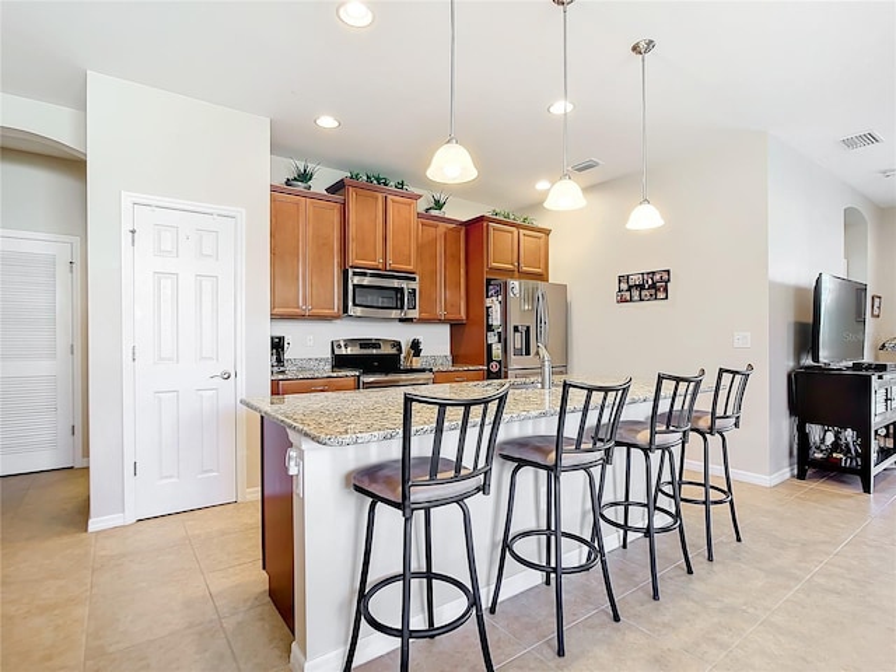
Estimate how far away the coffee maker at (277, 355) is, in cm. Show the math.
Endpoints: (278, 335), (278, 371)
Physical span ≈ 31.1 cm
Span in pixels = 371 − 335 = 36 px
Focal length ≈ 480 px
Depth = focal length × physical span ÷ span in pixels = 480 × 31.1 ÷ 36 = 414.7 cm
